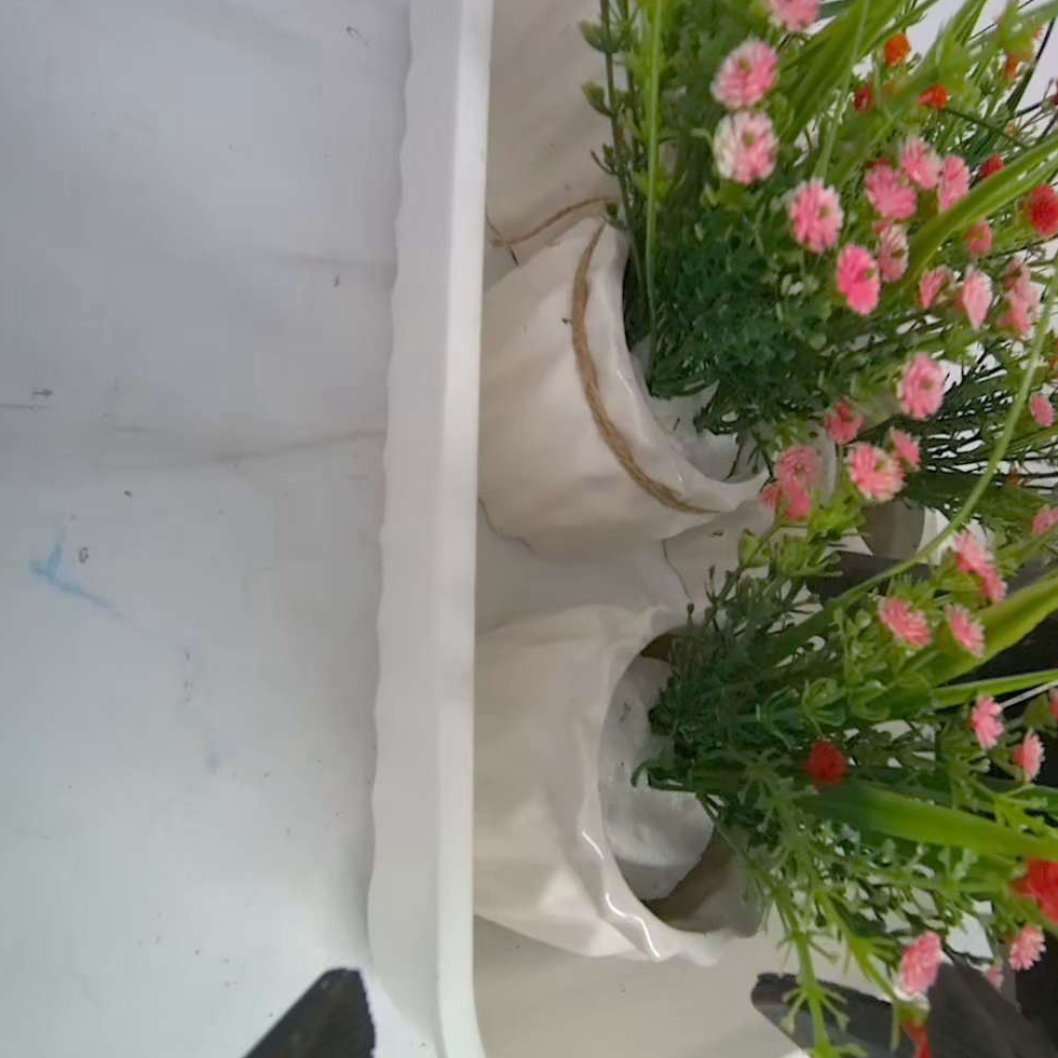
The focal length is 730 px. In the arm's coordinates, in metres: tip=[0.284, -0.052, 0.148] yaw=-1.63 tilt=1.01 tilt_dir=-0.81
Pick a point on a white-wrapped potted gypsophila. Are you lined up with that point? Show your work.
White-wrapped potted gypsophila: pixel (547, 789)
Spot straight below the gripper: (256, 879)
Gap right in the image: about 0.034 m
Gap up in the image: about 0.022 m
Image right, in the arm's axes = (cos(yaw), sin(yaw)) = (cos(-1.63), sin(-1.63)) = (-0.059, -0.998)
Image up, in the arm's axes = (-sin(yaw), cos(yaw)) = (0.998, -0.059)
Move = gap right * image right + gap up * image up = 0.034 * (-0.059, -0.998) + 0.022 * (0.998, -0.059) = (0.020, -0.035) m
Goal = tip + move = (0.284, -0.052) + (0.020, -0.035) = (0.304, -0.087) m
Distance to move = sqrt(0.020^2 + (-0.035)^2) = 0.040 m
Lined up (within 0.02 m)? 0.040 >= 0.02, so no
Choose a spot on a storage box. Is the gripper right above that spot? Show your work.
Storage box: pixel (428, 497)
Spot straight below the gripper: (256, 879)
Gap right in the image: about 0.002 m
Gap up in the image: about 0.080 m
Image right, in the arm's axes = (cos(yaw), sin(yaw)) = (cos(-1.63), sin(-1.63)) = (-0.059, -0.998)
Image up, in the arm's axes = (-sin(yaw), cos(yaw)) = (0.998, -0.059)
Move = gap right * image right + gap up * image up = 0.002 * (-0.059, -0.998) + 0.080 * (0.998, -0.059) = (0.080, -0.007) m
Goal = tip + move = (0.284, -0.052) + (0.080, -0.007) = (0.364, -0.059) m
Distance to move = sqrt(0.080^2 + (-0.007)^2) = 0.080 m
Lined up (within 0.02 m)? 0.080 >= 0.02, so no
